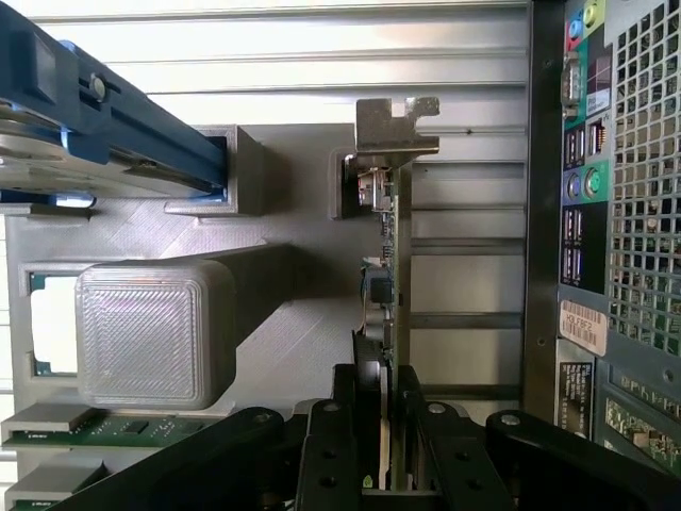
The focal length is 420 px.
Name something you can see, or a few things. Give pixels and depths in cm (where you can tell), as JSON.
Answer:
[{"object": "PC case", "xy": [638, 213], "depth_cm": 14.4}, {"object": "gray holder", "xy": [287, 318], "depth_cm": 22.1}, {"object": "gpu", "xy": [393, 245]}]

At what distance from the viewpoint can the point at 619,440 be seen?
19.2cm

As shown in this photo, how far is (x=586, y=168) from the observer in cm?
17.6

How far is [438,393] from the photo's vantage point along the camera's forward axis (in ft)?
0.738

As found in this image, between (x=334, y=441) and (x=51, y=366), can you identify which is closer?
(x=334, y=441)

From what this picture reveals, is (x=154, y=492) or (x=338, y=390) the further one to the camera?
(x=338, y=390)

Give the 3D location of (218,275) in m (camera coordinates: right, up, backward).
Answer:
(-0.025, -0.003, -0.086)

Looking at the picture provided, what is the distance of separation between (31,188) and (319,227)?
0.442 ft

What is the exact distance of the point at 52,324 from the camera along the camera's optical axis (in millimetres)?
212

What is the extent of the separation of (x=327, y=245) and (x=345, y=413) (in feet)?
0.402

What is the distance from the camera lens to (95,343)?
0.263ft

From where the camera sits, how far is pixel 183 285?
3.12 inches

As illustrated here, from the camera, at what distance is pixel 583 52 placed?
177mm

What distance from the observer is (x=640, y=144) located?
14.3 centimetres

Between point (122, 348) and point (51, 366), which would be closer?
point (122, 348)

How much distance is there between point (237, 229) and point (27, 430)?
0.145 metres

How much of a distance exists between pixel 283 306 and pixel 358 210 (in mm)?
64

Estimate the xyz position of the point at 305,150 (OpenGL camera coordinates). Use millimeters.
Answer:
(-17, 57, -216)
